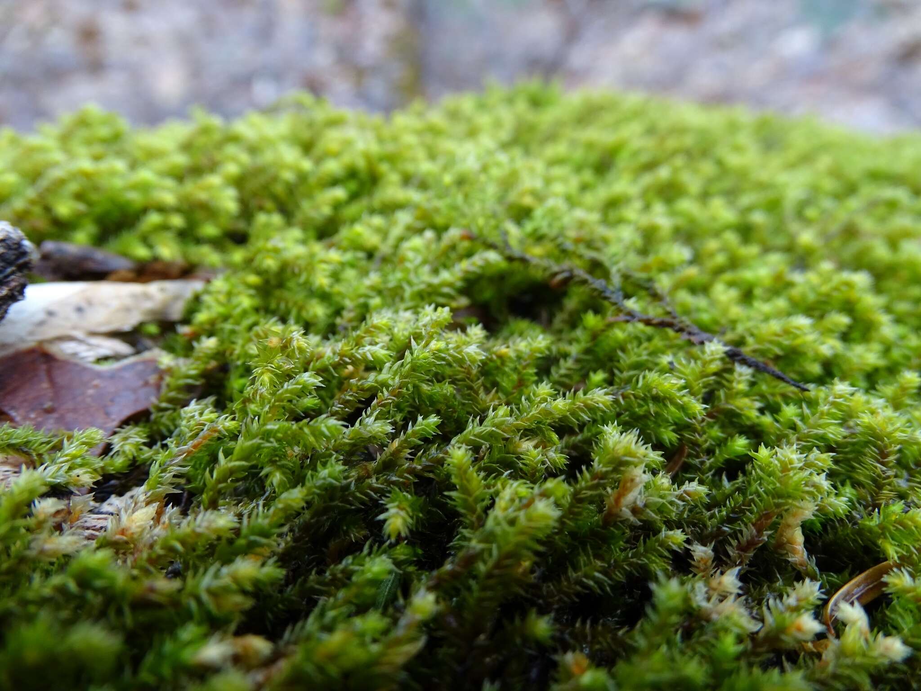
Q: Estimate the camera's range to the piece of dead wood seen at (78, 262). Report lengths in m.
A: 0.076 m.
Q: What's the depth of the brown dried leaf seen at (857, 591) in this frame, in m?
A: 0.055 m.
Q: Which of these two is further from the camera: pixel (319, 455), pixel (201, 149)?
A: Pixel (201, 149).
Q: From the camera, how far is the brown debris seen at (639, 316), in m?
A: 0.069 m.
Q: Check whether the distance from the camera to pixel (837, 366) is below 0.16 m.
A: Yep.
Q: From the camera, how far is pixel (268, 192), in m?
A: 0.089 m.
Q: The brown dried leaf seen at (857, 591) to the piece of dead wood seen at (78, 262), how far, in m?
A: 0.091 m.
